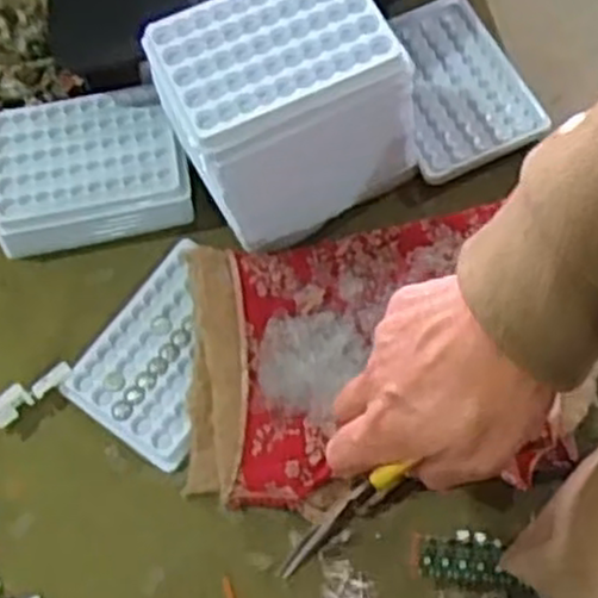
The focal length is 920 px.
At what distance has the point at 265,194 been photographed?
1.778 feet

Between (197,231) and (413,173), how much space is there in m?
0.149

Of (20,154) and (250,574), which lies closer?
(250,574)

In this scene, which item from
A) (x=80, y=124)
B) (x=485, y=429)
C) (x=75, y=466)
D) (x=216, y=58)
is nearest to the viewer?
(x=485, y=429)

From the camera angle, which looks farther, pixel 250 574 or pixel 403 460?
pixel 250 574

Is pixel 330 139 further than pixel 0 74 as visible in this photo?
No

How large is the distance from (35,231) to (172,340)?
0.374 feet

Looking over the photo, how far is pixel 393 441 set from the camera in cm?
40.0

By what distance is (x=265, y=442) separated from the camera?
21.17 inches

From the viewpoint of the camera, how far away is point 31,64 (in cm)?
67.0

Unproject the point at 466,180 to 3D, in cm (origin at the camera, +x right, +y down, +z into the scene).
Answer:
(11.1, -7.9, 61.4)

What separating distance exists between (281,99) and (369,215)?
131 mm

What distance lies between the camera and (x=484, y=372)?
37.0cm

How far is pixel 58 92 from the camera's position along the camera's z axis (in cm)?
64.3

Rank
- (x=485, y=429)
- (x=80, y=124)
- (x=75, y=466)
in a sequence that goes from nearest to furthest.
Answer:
(x=485, y=429)
(x=75, y=466)
(x=80, y=124)

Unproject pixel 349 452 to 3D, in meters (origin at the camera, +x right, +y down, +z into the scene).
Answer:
(0.023, 0.070, 0.418)

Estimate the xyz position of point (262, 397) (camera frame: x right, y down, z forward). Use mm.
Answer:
(-21, 58, 545)

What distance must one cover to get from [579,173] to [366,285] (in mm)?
254

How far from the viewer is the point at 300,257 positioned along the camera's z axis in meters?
0.580

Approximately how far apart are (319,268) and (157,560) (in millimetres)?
201

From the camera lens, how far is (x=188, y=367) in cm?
57.5

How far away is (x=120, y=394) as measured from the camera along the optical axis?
0.567 meters

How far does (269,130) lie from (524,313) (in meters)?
0.204
